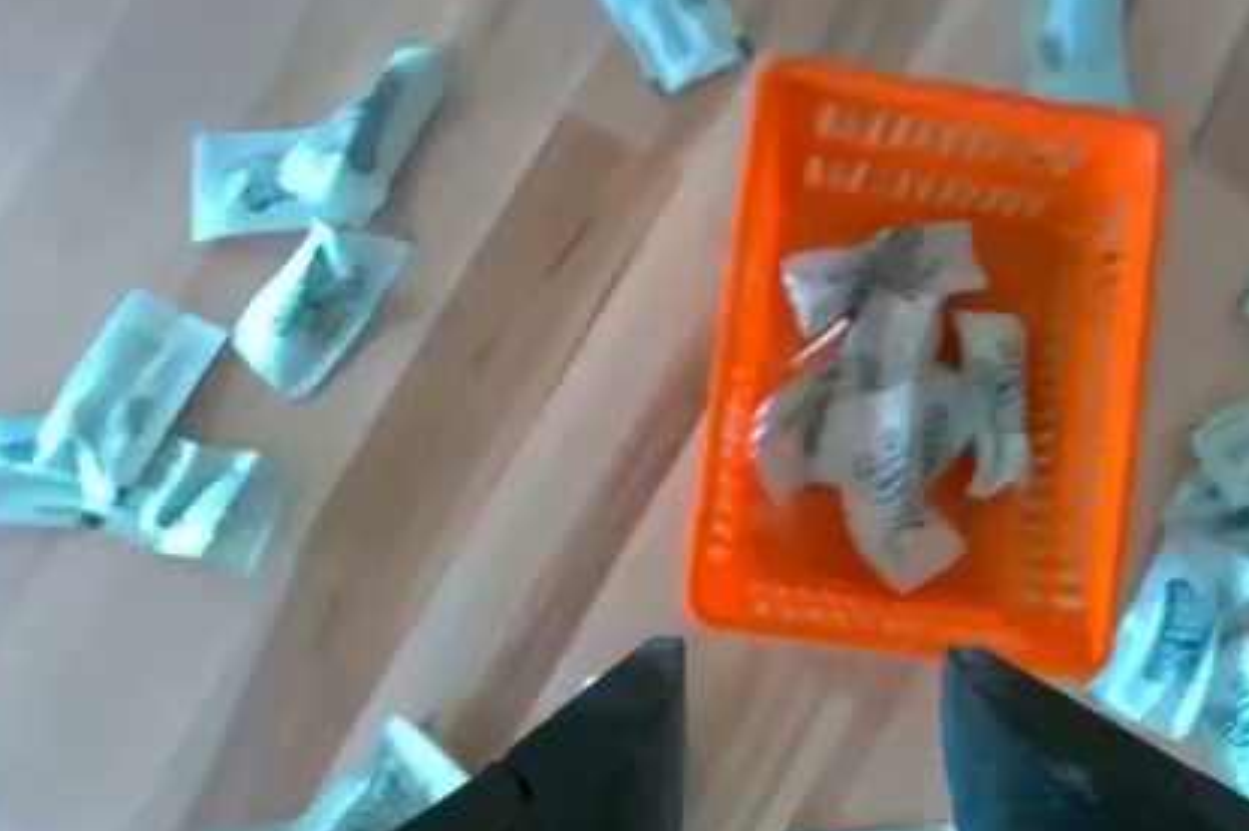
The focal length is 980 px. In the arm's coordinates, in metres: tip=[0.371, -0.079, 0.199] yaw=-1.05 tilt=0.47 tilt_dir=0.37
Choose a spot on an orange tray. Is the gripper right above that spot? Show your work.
Orange tray: pixel (883, 152)
Spot straight below the gripper: (724, 659)
Gap right in the picture ≈ 0.044 m
Gap up in the picture ≈ 0.149 m
Picture right, in the arm's axes = (cos(yaw), sin(yaw)) = (cos(-1.05), sin(-1.05)) = (0.498, -0.867)
Picture up, in the arm's axes = (-sin(yaw), cos(yaw)) = (0.867, 0.498)
Move = gap right × picture right + gap up × picture up = 0.044 × (0.498, -0.867) + 0.149 × (0.867, 0.498) = (0.151, 0.036) m
Target = tip + move = (0.371, -0.079) + (0.151, 0.036) = (0.522, -0.043) m
Length of the move = √(0.151² + 0.036²) = 0.155 m
Lined up (within 0.02 m)? 0.155 ≥ 0.02, so no
